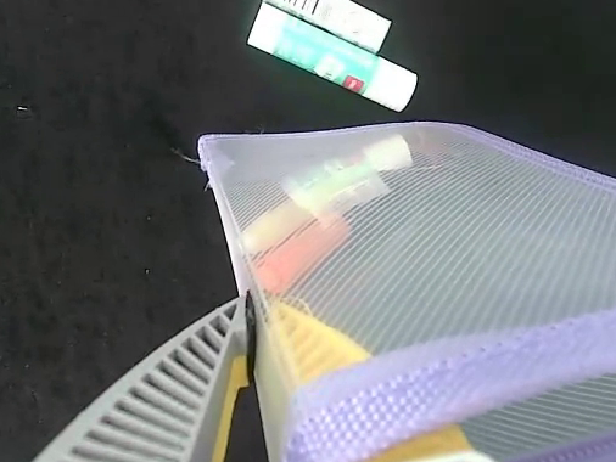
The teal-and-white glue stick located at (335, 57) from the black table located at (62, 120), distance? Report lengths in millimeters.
About 137 mm.
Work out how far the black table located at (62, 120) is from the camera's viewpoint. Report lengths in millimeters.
About 260 mm.
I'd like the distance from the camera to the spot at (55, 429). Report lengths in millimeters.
About 279 mm.
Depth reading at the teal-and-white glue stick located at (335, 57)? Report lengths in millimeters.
About 286 mm.
